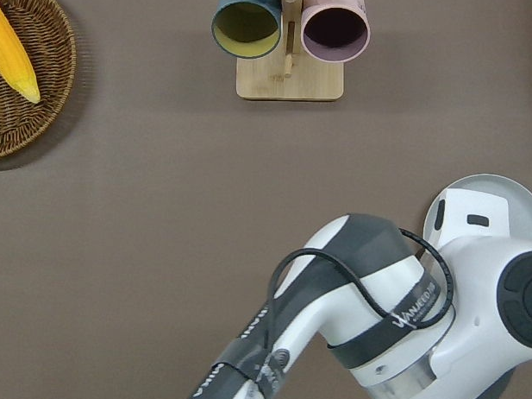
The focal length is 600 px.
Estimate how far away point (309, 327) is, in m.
0.422
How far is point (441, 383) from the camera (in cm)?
42.7
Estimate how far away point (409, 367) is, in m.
0.430
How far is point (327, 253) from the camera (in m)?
0.438
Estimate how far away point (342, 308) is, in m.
0.432
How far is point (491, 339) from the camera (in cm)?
41.2
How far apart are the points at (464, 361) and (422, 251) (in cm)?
20.9
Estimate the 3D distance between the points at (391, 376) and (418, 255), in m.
0.205
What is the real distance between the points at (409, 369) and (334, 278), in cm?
8.5
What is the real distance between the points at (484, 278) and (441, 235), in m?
0.134
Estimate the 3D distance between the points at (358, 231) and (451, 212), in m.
0.154
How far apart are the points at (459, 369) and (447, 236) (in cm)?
15.5
